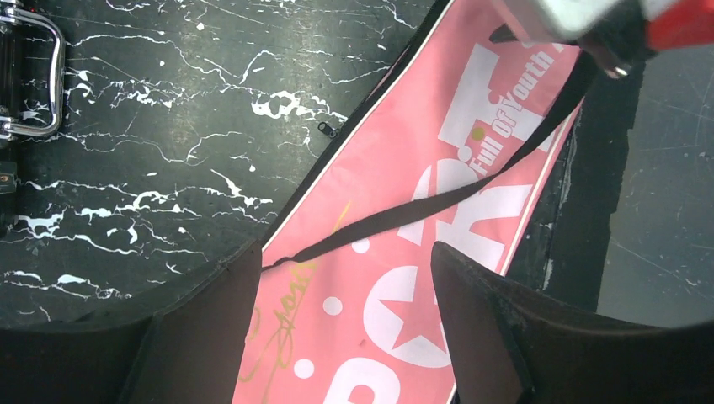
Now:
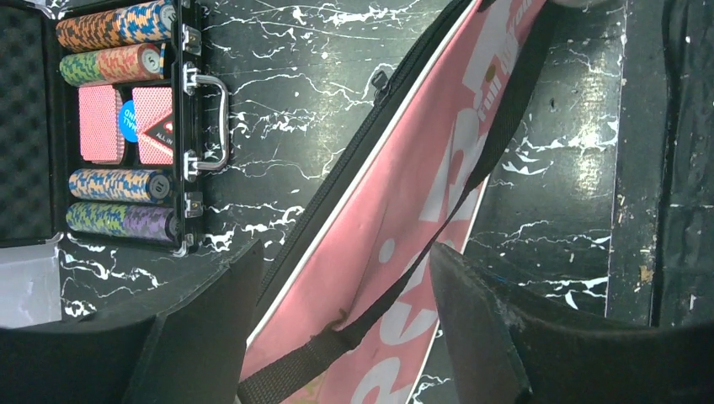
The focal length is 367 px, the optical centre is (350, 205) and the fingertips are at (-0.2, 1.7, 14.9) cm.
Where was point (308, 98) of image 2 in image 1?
[176, 70]
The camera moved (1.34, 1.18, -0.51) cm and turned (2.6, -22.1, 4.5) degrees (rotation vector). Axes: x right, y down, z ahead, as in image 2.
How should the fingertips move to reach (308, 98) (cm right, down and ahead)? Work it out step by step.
Match in image 1: (176, 70)
Lens distortion: small, but the parallax is too slight for a reliable depth
Depth ~ 38.1 cm
Right of the camera ~ -4.3 cm
Down from the camera ~ -11.3 cm
Offset = (right, down, depth) - fingertips = (-4.3, -11.3, 38.1) - (-0.2, 1.7, 14.9) = (-4.1, -13.0, 23.2) cm
Between the fingers? no
